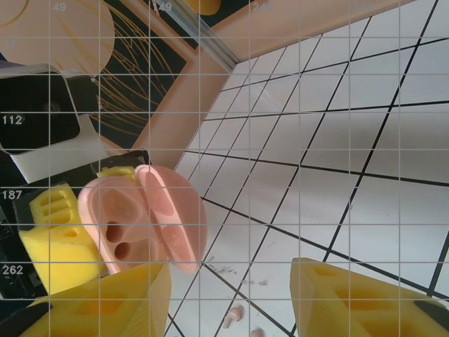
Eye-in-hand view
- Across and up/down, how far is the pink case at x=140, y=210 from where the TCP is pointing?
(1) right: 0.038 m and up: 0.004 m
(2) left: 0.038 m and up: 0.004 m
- 2
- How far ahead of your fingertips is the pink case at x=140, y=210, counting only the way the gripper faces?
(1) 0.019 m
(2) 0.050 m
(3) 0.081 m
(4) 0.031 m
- 4
